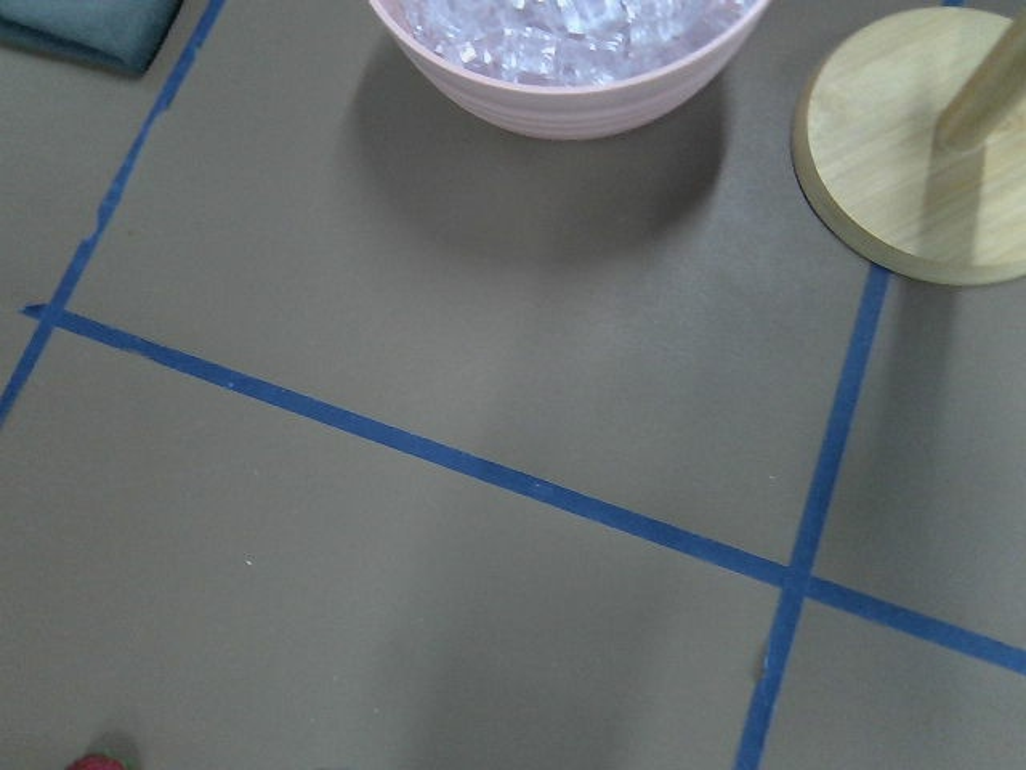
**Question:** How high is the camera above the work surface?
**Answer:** 14 inches.

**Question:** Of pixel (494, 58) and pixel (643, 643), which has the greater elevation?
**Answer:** Pixel (494, 58).

